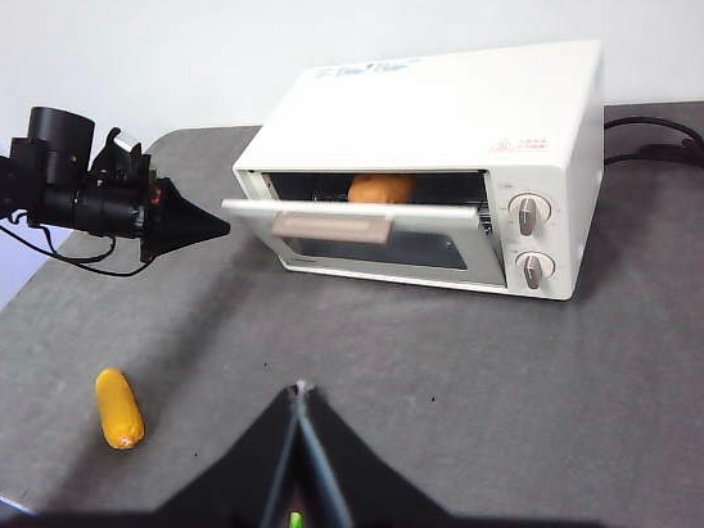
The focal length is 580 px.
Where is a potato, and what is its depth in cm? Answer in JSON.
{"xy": [382, 188], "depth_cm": 60.4}
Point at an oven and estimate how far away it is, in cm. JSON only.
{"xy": [434, 105], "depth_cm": 61.7}
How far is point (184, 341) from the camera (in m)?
0.792
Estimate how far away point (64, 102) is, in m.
1.306
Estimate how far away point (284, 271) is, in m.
0.827
